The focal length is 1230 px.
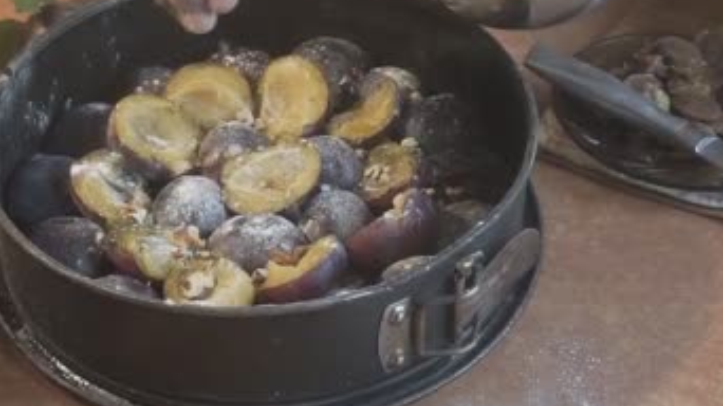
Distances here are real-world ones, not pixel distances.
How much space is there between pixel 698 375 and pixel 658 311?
2.3 inches

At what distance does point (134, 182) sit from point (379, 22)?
0.79ft

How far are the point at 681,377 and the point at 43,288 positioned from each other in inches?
15.6

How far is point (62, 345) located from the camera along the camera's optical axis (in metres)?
0.76

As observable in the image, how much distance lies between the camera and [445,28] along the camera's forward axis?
916 mm

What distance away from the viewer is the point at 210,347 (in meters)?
0.69

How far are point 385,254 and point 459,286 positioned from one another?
0.08 metres

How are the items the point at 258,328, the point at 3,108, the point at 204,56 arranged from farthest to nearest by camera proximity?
the point at 204,56, the point at 3,108, the point at 258,328

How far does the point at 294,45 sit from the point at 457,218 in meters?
0.25

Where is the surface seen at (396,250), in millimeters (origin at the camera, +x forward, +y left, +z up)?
(776, -22, -30)

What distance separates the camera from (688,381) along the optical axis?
778mm

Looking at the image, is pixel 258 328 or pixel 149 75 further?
pixel 149 75

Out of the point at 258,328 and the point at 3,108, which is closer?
the point at 258,328

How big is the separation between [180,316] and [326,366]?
10cm

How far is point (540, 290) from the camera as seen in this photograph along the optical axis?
84 centimetres

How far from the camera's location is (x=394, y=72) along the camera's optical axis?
924 mm

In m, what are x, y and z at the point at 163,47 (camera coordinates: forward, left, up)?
(0.98, 0.16, 0.12)

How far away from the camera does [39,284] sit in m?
0.72

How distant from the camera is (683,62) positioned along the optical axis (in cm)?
96

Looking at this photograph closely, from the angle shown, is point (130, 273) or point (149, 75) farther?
point (149, 75)

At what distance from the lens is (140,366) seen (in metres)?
0.72

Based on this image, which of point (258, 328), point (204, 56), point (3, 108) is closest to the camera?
point (258, 328)

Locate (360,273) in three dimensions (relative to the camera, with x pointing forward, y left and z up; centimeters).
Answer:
(79, 0, -5)
